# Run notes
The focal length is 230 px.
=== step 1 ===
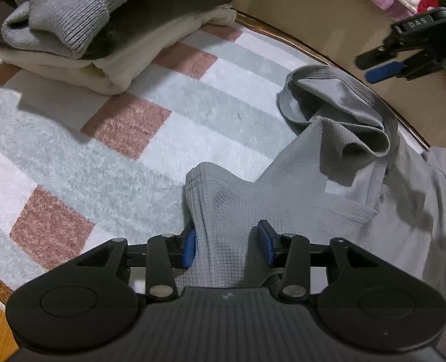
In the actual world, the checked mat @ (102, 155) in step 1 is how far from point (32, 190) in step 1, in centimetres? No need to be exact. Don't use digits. Seven centimetres
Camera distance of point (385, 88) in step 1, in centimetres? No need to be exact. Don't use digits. Thirty-nine centimetres
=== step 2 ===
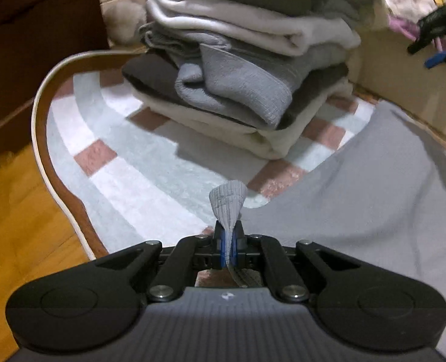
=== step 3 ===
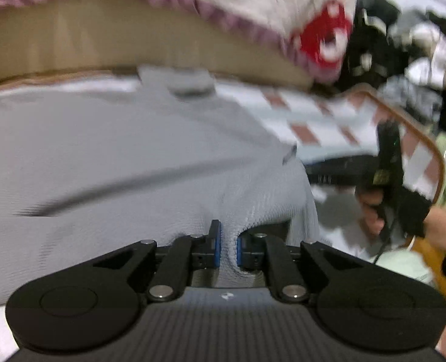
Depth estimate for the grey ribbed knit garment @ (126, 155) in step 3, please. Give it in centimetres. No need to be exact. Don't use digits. Twenty-eight centimetres
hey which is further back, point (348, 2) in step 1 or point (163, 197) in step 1 Point (348, 2) in step 1
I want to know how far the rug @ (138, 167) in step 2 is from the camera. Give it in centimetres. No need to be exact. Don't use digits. Twenty-eight centimetres
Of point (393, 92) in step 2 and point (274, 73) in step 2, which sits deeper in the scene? Point (393, 92) in step 2
